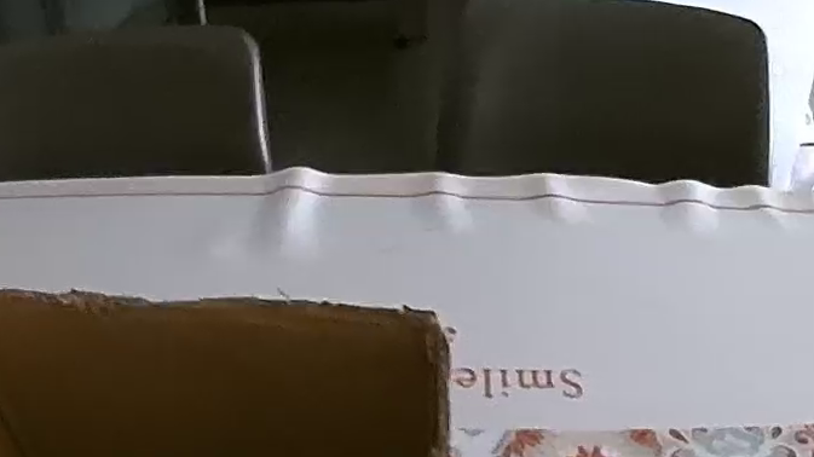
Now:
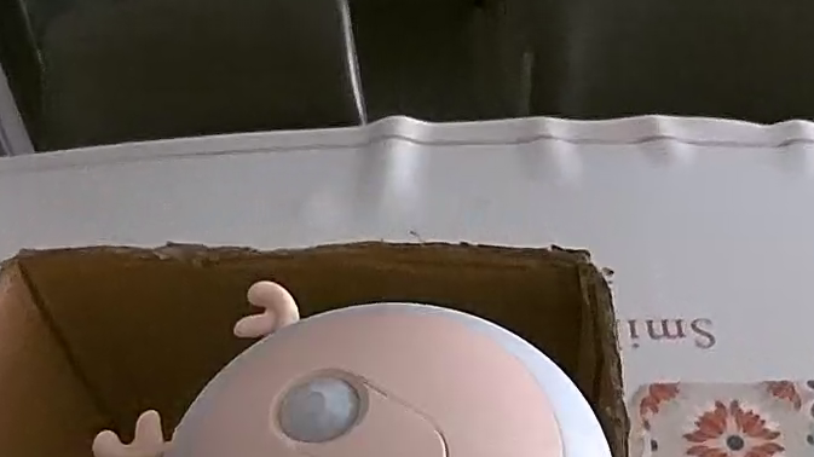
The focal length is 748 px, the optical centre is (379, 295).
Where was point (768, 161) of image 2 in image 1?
[654, 219]
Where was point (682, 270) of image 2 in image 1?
[557, 323]
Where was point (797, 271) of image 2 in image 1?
[669, 326]
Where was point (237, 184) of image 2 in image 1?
[145, 226]
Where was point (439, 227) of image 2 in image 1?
[330, 276]
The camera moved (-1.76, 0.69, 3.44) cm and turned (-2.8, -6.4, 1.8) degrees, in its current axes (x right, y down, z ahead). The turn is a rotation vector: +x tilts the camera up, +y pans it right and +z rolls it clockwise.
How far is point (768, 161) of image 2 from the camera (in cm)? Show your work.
In image 1: (654, 219)
Lens distortion: too large to triangulate
Depth by eye ≈ 53.1 cm
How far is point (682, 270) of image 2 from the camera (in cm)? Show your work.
In image 1: (557, 323)
Lens distortion: too large to triangulate
Depth by eye ≈ 45.2 cm
